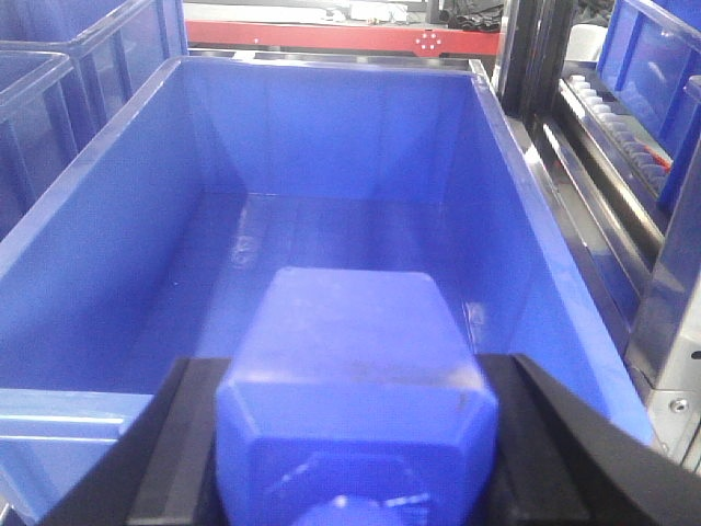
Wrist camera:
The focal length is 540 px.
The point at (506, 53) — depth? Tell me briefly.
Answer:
Roughly 93.2cm from the viewpoint.
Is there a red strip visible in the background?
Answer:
Yes, there is.
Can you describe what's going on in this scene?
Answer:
The camera looks down into a large, open blue bin with nothing visible inside it. A blue object with angular sides sits at the bottom of the view, between dark, blurry shapes that look like gripper fingers. More blue bins stand to the left and right, with metal rails along the right side.
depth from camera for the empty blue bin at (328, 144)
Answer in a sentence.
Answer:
The camera is 65.8cm from the empty blue bin at (328, 144).
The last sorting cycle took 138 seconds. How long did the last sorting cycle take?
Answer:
138 seconds
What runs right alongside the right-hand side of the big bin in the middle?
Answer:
Metal rails run next to the right side of the big bin.
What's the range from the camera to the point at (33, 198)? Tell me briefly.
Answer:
55.8cm from the camera.
